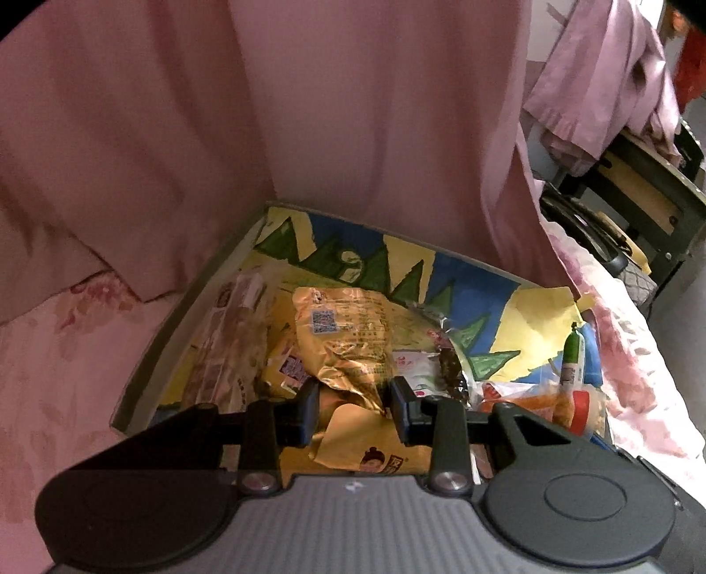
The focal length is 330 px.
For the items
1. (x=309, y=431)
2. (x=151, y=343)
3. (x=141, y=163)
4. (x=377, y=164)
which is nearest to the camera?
(x=309, y=431)

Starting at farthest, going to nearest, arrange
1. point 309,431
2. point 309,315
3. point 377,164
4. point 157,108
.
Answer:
point 377,164 → point 157,108 → point 309,315 → point 309,431

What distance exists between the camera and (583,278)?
319 millimetres

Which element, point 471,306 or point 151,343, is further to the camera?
point 471,306

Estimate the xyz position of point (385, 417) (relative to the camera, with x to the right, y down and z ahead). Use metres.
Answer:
(0.013, 0.049, 0.141)

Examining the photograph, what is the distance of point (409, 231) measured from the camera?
35.8cm

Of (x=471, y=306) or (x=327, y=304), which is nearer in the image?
(x=327, y=304)

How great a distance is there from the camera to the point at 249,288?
0.711 feet

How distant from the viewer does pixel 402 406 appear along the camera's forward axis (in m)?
0.115

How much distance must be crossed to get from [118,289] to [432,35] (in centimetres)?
36.0

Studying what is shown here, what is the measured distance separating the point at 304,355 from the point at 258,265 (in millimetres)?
167

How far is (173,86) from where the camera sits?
0.684 ft

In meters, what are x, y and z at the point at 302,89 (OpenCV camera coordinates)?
(-0.043, -0.177, 0.222)

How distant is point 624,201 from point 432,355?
2.283ft

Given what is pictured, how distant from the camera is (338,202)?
33.0cm

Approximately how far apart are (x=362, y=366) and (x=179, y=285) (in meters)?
0.192

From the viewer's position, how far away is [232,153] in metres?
0.276

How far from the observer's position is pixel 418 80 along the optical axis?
0.252 m

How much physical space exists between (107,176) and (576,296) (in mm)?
496

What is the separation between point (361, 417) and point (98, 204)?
0.298m

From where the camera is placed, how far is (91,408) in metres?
0.159

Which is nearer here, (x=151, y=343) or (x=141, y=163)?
(x=151, y=343)

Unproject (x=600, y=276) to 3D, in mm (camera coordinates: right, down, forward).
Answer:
(312, -39, 330)
